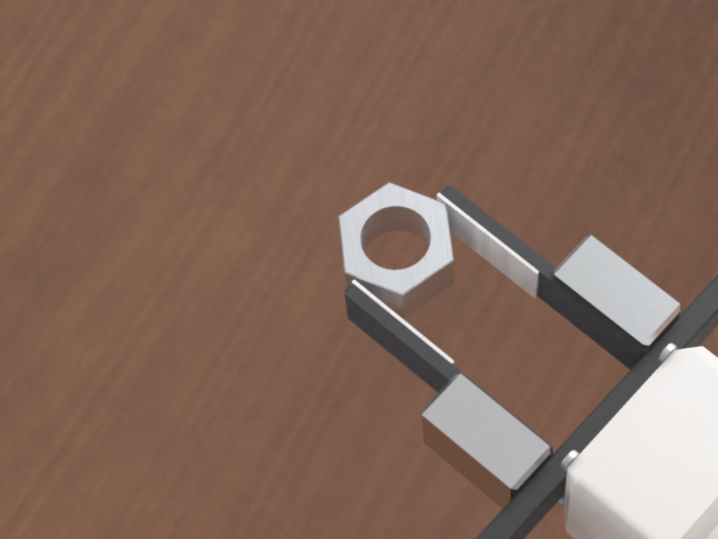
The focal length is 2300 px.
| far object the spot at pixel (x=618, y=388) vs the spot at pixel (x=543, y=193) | the spot at pixel (x=543, y=193) |
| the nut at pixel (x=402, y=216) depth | 55 cm |
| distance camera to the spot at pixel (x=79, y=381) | 133 cm |
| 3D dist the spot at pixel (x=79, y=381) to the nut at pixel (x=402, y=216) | 80 cm |
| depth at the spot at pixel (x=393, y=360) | 133 cm |
